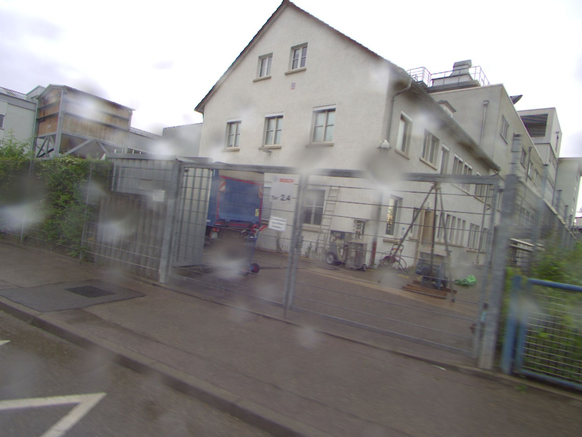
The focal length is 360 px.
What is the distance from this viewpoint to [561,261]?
5886 mm

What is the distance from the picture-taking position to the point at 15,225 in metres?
9.15

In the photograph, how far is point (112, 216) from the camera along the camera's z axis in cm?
741

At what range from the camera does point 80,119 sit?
12.5 metres

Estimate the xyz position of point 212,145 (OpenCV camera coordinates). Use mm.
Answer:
(-4248, -3766, 19329)

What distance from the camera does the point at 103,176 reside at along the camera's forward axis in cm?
766

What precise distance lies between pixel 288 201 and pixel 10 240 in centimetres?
832

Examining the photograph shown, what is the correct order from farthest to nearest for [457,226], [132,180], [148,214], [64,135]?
[457,226]
[64,135]
[132,180]
[148,214]

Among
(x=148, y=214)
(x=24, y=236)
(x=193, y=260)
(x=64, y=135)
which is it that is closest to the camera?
(x=193, y=260)

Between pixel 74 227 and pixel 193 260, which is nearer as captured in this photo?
pixel 193 260

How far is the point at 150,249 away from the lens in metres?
6.83

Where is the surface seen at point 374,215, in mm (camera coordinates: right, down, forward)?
(3011, -121, 13043)

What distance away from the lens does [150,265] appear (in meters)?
6.78

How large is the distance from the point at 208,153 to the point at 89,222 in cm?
1234

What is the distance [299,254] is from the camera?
5215 millimetres

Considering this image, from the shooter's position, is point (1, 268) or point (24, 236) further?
point (24, 236)

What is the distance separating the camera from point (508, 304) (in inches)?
173

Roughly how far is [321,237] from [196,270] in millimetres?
7419

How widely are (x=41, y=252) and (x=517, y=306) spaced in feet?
30.8

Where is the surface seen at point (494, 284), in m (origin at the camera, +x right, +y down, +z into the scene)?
(2.29, 0.72, 4.07)

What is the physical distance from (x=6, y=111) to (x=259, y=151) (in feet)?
149

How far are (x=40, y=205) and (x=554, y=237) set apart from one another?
1122cm

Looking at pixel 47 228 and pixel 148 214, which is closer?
pixel 148 214
